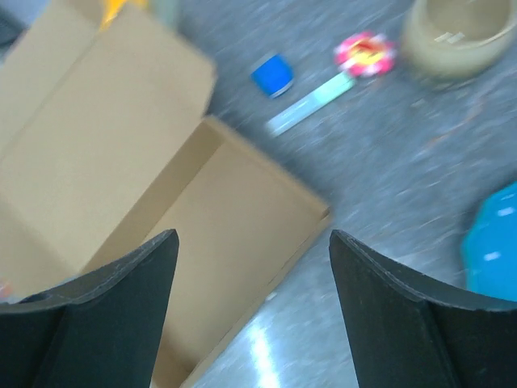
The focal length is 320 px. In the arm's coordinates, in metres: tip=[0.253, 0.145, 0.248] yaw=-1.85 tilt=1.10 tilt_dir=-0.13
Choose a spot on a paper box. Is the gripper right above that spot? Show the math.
Paper box: pixel (114, 159)
Going straight down, the gripper lands at: (311, 252)
Offset right in the image ≈ -0.226 m
Offset up in the image ≈ 0.113 m
Image right, in the arm's axes = (cos(yaw), sin(yaw)) = (cos(-1.85), sin(-1.85)) = (-0.276, -0.961)
Image up, in the arm's axes = (-sin(yaw), cos(yaw)) = (0.961, -0.276)
Move = offset right × image right + offset up × image up = -0.226 × (-0.276, -0.961) + 0.113 × (0.961, -0.276) = (0.171, 0.186) m
Target = tip + move = (0.253, 0.145) + (0.171, 0.186) = (0.424, 0.331) m
Distance to move = √(0.171² + 0.186²) = 0.253 m
Lined up (within 0.02 m)? 0.253 ≥ 0.02, so no
